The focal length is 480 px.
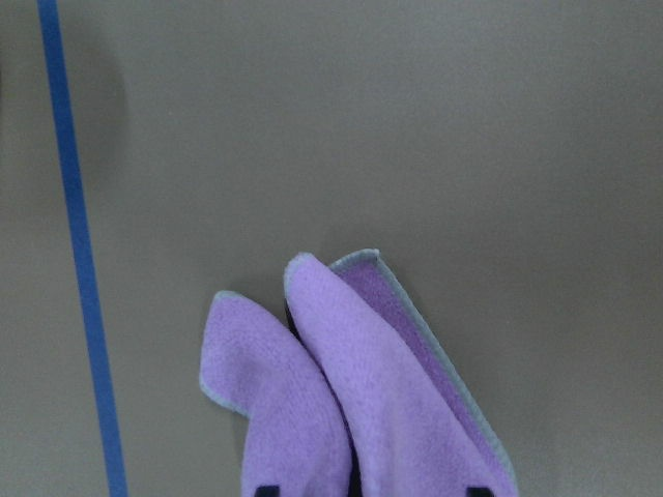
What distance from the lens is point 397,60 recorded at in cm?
21.7

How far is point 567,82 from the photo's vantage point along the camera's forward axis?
208mm

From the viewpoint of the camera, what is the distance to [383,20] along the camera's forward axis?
0.217 meters

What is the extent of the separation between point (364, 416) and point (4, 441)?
0.644ft

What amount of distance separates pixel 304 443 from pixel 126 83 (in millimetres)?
186

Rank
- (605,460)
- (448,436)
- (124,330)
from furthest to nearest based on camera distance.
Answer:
1. (124,330)
2. (605,460)
3. (448,436)

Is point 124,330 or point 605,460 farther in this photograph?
point 124,330

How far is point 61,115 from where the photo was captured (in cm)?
23.9

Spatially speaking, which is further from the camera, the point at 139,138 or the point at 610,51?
the point at 139,138

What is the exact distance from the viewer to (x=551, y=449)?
21.4cm

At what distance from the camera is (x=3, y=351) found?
0.809 feet

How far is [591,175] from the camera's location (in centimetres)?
20.8

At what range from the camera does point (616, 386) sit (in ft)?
0.689

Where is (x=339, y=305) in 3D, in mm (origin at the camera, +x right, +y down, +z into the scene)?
(3, 25, 204)

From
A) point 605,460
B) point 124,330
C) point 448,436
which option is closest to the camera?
point 448,436

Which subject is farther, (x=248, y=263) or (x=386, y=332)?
(x=248, y=263)

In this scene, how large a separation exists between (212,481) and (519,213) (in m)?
0.193

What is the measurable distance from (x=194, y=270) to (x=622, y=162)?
20.0 cm

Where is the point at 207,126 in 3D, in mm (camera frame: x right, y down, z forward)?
(-60, -58, 229)

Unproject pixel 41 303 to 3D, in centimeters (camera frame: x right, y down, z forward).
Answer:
(-14.8, 2.9, 24.3)

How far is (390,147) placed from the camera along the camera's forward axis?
0.718ft

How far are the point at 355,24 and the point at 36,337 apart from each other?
8.68 inches

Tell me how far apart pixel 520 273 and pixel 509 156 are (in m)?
0.052
